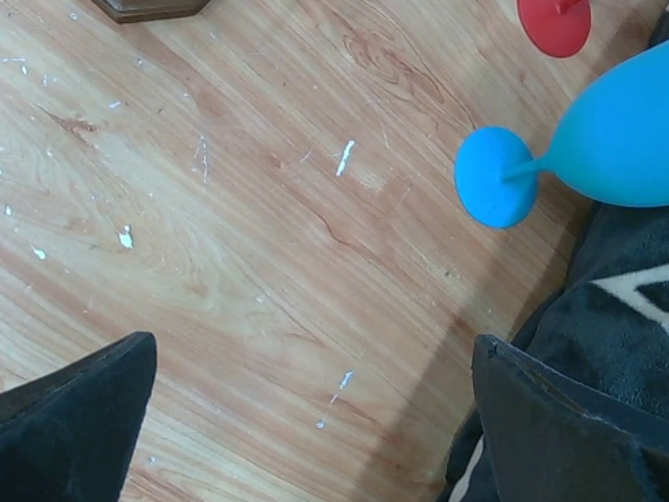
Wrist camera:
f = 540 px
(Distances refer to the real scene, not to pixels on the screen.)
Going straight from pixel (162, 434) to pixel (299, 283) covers 11.8 cm.
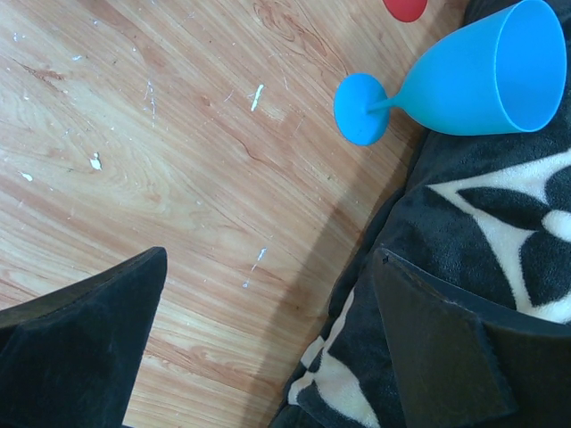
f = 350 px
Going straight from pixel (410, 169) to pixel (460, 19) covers 20.7 cm.
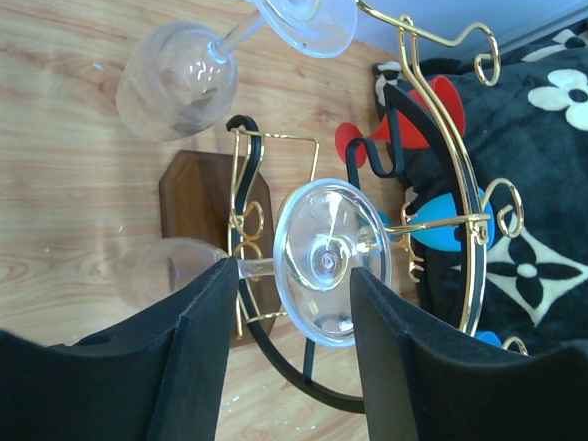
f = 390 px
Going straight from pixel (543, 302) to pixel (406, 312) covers 54.0 cm.
